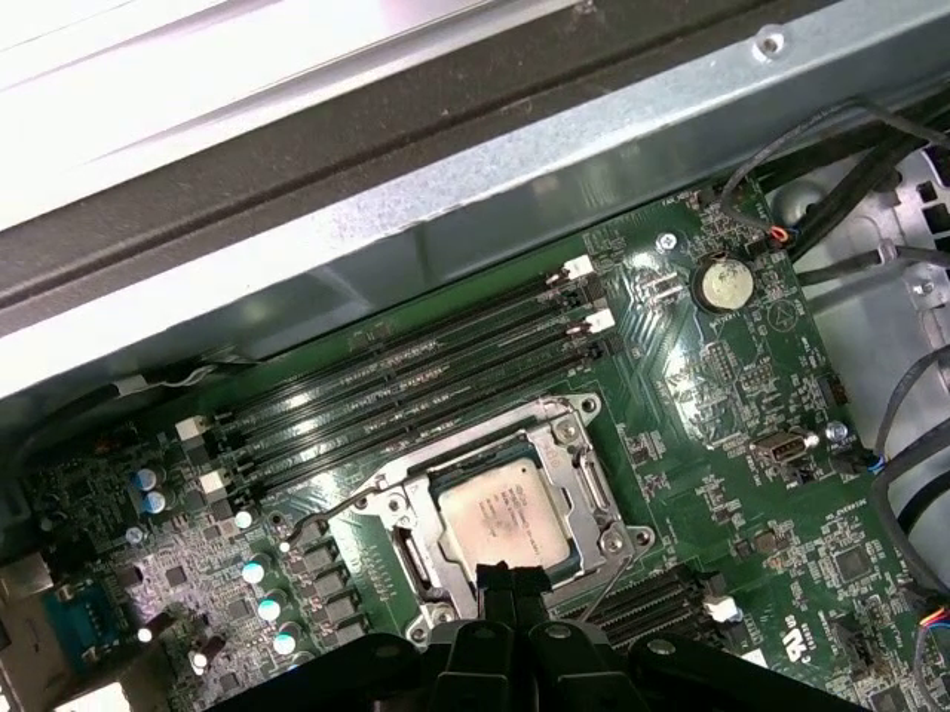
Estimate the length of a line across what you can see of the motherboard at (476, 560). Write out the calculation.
Actual span ≈ 27.9 cm
Endpoints: (169, 663), (853, 434)
Span in pixels = √((853 - 169)² + (663 - 434)²) = 721 px
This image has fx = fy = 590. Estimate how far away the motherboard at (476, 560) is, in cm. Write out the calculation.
Distance = focal length × actual span / span in pixels = 590 × 27.9 / 721 = 22.8 cm
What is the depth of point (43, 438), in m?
0.177
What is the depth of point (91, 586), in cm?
21.6
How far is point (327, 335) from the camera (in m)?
0.215
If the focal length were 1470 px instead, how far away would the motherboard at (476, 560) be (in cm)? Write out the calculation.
Distance = focal length × actual span / span in pixels = 1470 × 27.9 / 721 = 56.9 cm
